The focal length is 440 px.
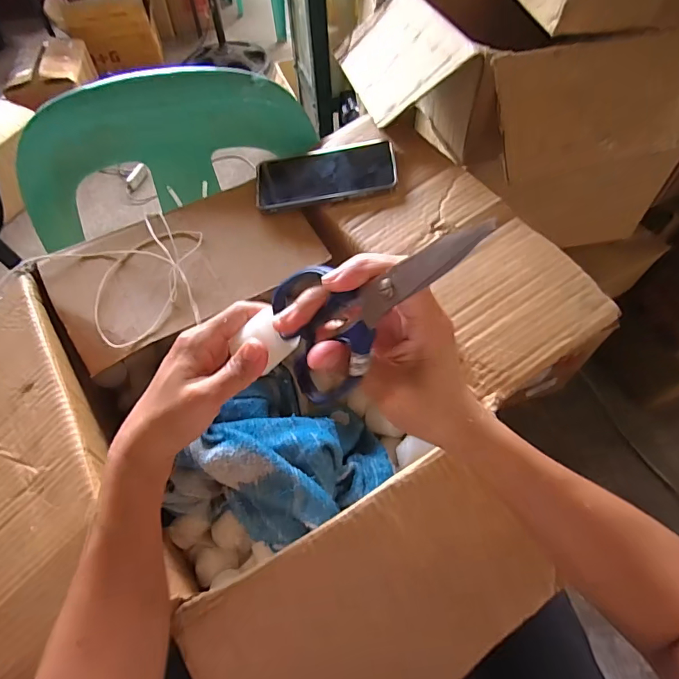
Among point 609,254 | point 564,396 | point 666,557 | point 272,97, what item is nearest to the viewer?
point 666,557

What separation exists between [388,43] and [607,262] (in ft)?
2.129

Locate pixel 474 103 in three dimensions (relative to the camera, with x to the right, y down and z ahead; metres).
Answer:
(0.166, -0.292, 0.553)

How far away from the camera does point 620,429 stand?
3.651 ft

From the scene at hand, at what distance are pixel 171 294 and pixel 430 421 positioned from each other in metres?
0.344

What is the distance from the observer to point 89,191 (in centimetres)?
166.3

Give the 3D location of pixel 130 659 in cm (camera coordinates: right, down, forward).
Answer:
(-12.8, 19.6, 26.4)

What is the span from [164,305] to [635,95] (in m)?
0.613

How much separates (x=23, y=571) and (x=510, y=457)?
38.4 cm

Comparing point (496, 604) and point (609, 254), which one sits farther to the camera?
point (609, 254)

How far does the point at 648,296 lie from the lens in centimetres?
104.0

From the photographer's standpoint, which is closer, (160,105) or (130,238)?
(130,238)

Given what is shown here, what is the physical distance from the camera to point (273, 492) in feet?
1.404

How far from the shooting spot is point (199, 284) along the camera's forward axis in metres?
0.497

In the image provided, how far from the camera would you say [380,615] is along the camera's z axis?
0.329m

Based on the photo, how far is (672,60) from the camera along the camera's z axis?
54.1 cm

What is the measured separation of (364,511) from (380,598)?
0.210 ft

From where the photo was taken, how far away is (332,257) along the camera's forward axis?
528 millimetres

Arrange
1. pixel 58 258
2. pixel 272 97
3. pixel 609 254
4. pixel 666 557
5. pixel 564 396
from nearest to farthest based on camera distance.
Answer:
pixel 666 557, pixel 58 258, pixel 272 97, pixel 609 254, pixel 564 396

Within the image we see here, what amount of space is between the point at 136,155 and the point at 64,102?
0.095 meters

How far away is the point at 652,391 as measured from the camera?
1.084 metres

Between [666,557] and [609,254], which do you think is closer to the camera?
[666,557]

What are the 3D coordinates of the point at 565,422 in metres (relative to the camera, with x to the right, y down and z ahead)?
(0.565, 0.208, 1.116)
